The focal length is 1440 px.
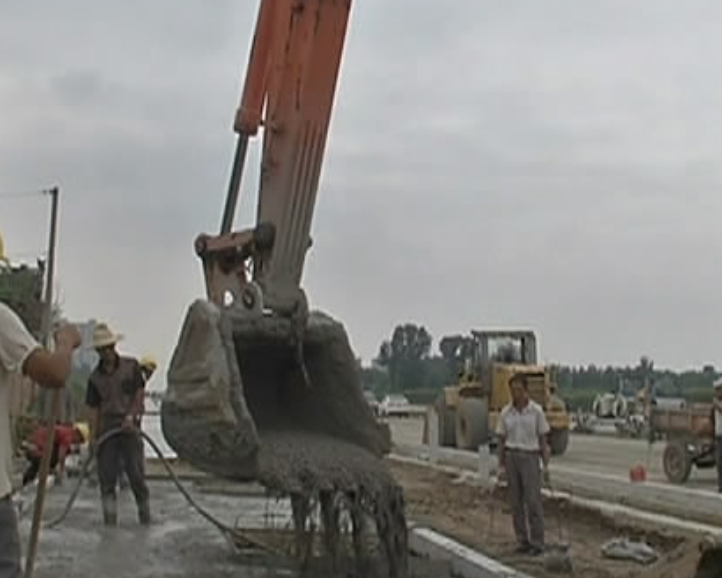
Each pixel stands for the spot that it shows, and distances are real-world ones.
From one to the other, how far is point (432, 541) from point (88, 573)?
93.5 inches

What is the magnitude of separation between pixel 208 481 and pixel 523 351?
1372 centimetres

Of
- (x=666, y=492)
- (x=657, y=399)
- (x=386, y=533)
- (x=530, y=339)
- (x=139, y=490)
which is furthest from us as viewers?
(x=657, y=399)

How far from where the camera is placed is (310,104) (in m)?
9.33

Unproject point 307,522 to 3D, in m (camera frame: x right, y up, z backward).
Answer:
(-0.33, -1.44, -8.97)

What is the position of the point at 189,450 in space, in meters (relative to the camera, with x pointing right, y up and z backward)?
(-0.97, -0.91, -8.20)

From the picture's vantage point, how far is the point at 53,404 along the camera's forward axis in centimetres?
578

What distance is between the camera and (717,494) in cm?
1689

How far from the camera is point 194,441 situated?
26.8 feet

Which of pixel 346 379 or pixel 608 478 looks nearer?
pixel 346 379

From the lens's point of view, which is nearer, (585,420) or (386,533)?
(386,533)

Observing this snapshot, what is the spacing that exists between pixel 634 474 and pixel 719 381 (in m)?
1.68

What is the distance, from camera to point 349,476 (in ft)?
28.8

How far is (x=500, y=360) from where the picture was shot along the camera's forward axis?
30.2m

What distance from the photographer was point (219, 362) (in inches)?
322

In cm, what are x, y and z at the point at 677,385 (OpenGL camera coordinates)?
(1185, -360, -5363)

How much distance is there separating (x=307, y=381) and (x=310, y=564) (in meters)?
1.29

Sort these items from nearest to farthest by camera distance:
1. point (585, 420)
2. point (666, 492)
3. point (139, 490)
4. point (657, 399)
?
1. point (139, 490)
2. point (666, 492)
3. point (657, 399)
4. point (585, 420)

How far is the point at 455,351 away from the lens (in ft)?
104

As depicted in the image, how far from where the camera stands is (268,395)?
9.83 metres

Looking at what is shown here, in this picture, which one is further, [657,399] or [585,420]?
[585,420]

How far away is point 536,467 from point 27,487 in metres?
6.77

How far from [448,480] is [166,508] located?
7.88m
